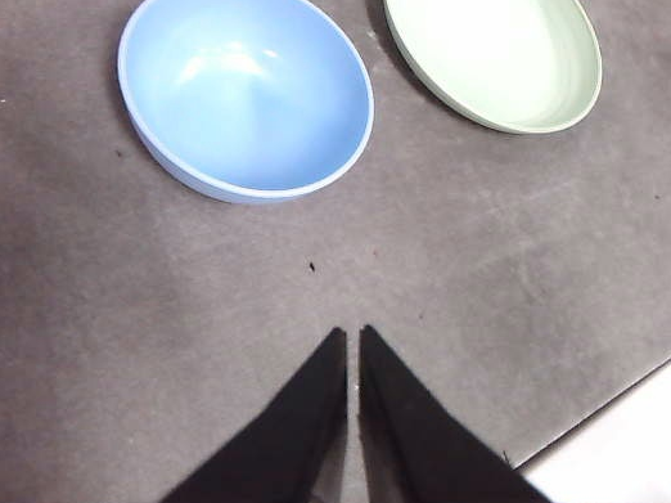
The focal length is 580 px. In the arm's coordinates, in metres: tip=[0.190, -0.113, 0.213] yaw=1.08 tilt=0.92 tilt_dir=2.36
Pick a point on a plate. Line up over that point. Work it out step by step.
Plate: at (492, 23)
Where the gripper would land: (216, 450)
Error right in the image ≈ 0.189 m
Error up in the image ≈ 0.336 m
Image right, in the arm's axes = (cos(yaw), sin(yaw)) = (cos(1.08), sin(1.08)) = (0.471, 0.882)
Image up, in the arm's axes = (-sin(yaw), cos(yaw)) = (-0.882, 0.471)
Move = error right * image right + error up * image up = 0.189 * (0.471, 0.882) + 0.336 * (-0.882, 0.471) = (-0.207, 0.325) m
Goal = tip + move = (0.190, -0.113) + (-0.207, 0.325) = (-0.017, 0.212) m
Length of the move = sqrt((-0.207)^2 + 0.325^2) = 0.385 m
Lined up before moving (within 0.02 m)? 0.385 >= 0.02, so no
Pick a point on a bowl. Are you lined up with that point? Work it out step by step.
Bowl: at (244, 86)
Where the gripper would land: (216, 450)
Error right in the image ≈ -0.010 m, after correcting for the viewing angle (in raw pixels, the point is right of the landing spot)
Error up in the image ≈ 0.203 m
Image right, in the arm's axes = (cos(yaw), sin(yaw)) = (cos(1.08), sin(1.08)) = (0.471, 0.882)
Image up, in the arm's axes = (-sin(yaw), cos(yaw)) = (-0.882, 0.471)
Move = error right * image right + error up * image up = -0.010 * (0.471, 0.882) + 0.203 * (-0.882, 0.471) = (-0.184, 0.087) m
Goal = tip + move = (0.190, -0.113) + (-0.184, 0.087) = (0.006, -0.026) m
Length of the move = sqrt((-0.184)^2 + 0.087^2) = 0.204 m
Lined up (within 0.02 m)? 0.204 >= 0.02, so no
